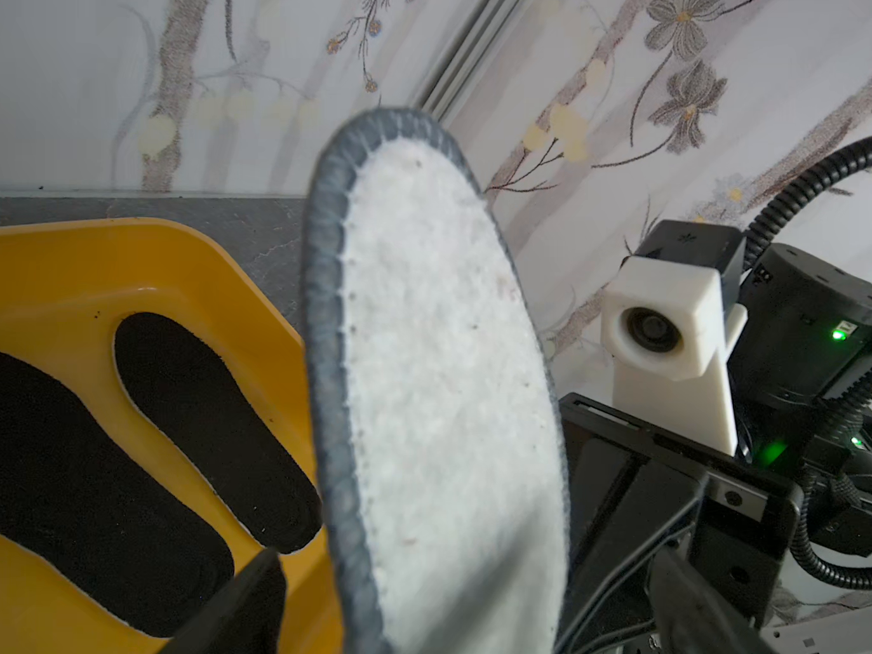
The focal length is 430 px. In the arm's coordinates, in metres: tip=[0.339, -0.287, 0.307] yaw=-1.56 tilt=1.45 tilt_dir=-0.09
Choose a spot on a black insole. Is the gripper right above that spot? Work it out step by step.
Black insole: at (181, 386)
Spot straight below the gripper: (473, 572)
Offset right in the image ~ -0.098 m
Offset up in the image ~ 0.213 m
Image right, in the arm's axes = (cos(yaw), sin(yaw)) = (cos(-1.56), sin(-1.56)) = (0.011, -1.000)
Image up, in the arm's axes = (-sin(yaw), cos(yaw)) = (1.000, 0.011)
Move = offset right * image right + offset up * image up = -0.098 * (0.011, -1.000) + 0.213 * (1.000, 0.011) = (0.212, 0.100) m
Target = tip + move = (0.339, -0.287) + (0.212, 0.100) = (0.551, -0.187) m
Length of the move = sqrt(0.212**2 + 0.100**2) = 0.234 m
Lined up (within 0.02 m)? 0.234 >= 0.02, so no
